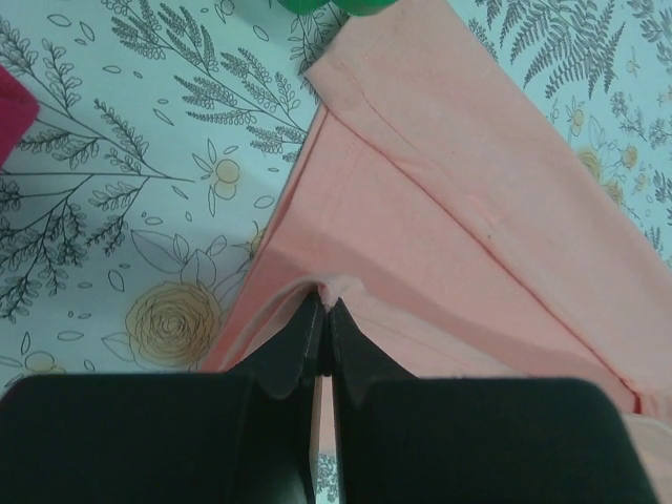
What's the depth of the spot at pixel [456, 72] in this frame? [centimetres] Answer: 22.2 cm.
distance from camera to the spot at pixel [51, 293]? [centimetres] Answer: The camera is 15.8 cm from the spot at pixel [51, 293].
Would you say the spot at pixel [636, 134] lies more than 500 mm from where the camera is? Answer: nope
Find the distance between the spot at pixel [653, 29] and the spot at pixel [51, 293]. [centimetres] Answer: Roughly 41.8 cm in a straight line.
